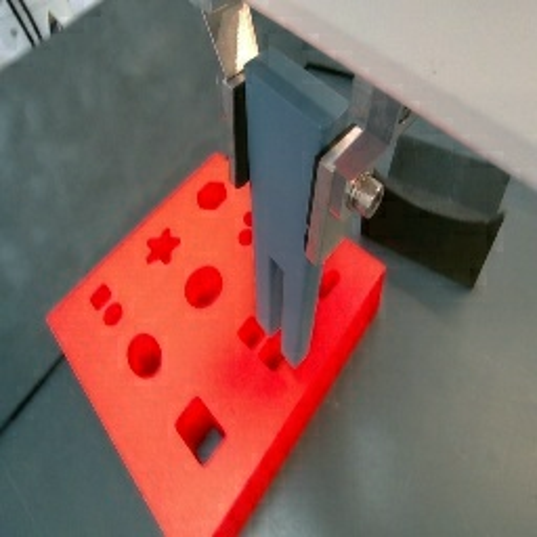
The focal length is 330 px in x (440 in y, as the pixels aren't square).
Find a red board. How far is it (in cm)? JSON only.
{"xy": [164, 340], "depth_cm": 28.5}
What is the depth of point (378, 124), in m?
0.099
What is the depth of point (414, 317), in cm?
31.7
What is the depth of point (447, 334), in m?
0.304
